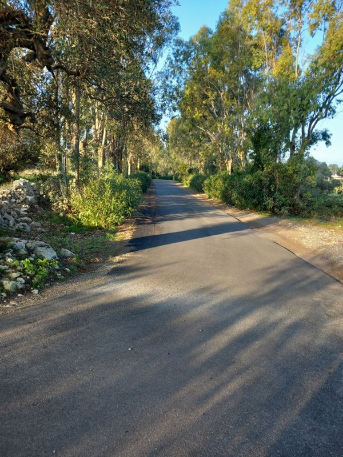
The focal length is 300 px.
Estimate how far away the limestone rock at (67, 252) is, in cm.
685.2
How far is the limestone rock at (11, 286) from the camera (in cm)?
484.4
